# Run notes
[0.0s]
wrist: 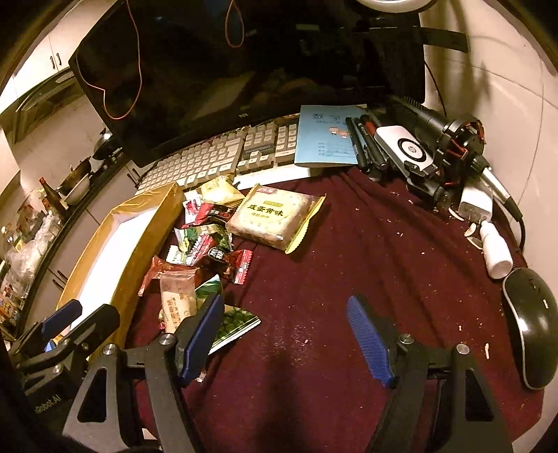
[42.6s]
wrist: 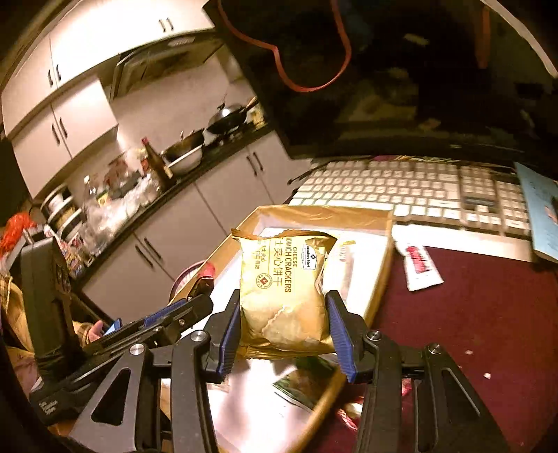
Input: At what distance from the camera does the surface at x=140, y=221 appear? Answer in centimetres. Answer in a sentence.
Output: Measured from the camera, the surface at x=140, y=221 is 78.1 centimeters away.
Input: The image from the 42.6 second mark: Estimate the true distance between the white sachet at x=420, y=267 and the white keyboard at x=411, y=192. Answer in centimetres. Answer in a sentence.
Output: Between the white sachet at x=420, y=267 and the white keyboard at x=411, y=192, the distance is 12.2 centimeters.
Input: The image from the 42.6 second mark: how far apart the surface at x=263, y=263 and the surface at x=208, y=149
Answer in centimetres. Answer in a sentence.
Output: The vector from the surface at x=263, y=263 to the surface at x=208, y=149 has a length of 131.0 centimeters.
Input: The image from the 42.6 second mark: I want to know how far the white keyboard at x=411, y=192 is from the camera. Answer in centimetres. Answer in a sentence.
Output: The distance from the camera to the white keyboard at x=411, y=192 is 26.1 centimeters.
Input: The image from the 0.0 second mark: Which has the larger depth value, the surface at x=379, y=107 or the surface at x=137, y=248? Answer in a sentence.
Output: Of the surface at x=379, y=107 and the surface at x=137, y=248, the camera is farther from the surface at x=379, y=107.
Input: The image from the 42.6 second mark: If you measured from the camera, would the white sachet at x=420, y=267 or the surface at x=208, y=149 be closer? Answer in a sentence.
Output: Between the white sachet at x=420, y=267 and the surface at x=208, y=149, the one more in the foreground is the white sachet at x=420, y=267.
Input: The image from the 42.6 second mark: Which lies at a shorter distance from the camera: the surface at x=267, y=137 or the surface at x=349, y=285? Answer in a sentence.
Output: Of the surface at x=267, y=137 and the surface at x=349, y=285, nearest the camera position is the surface at x=349, y=285.
